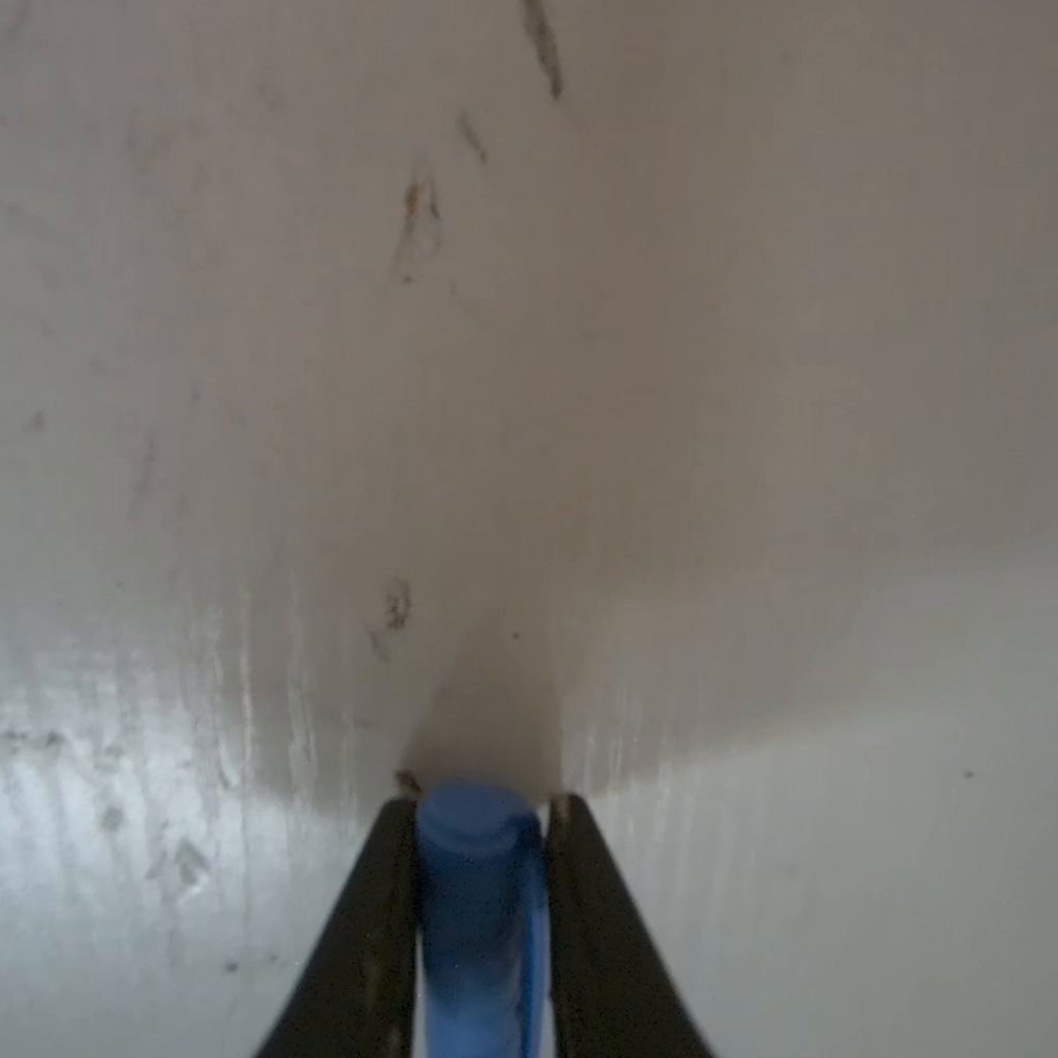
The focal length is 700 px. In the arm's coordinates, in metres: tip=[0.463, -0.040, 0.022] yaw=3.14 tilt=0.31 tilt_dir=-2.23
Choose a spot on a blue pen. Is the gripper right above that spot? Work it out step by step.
Blue pen: pixel (475, 914)
Going straight down, the gripper lands at: (474, 839)
Gap right in the picture ≈ -0.002 m
Gap up in the picture ≈ -0.002 m
Picture right, in the arm's axes = (cos(yaw), sin(yaw)) = (cos(3.14), sin(3.14)) = (-1.000, 0.002)
Picture up, in the arm's axes = (-sin(yaw), cos(yaw)) = (-0.002, -1.000)
Move = gap right * picture right + gap up * picture up = -0.002 * (-1.000, 0.002) + (-0.002) * (-0.002, -1.000) = (0.002, 0.002) m
Goal = tip + move = (0.463, -0.040) + (0.002, 0.002) = (0.465, -0.038) m
Distance to move = sqrt(0.002^2 + 0.002^2) = 0.003 m
Lined up (within 0.02 m)? 0.003 < 0.02, so yes
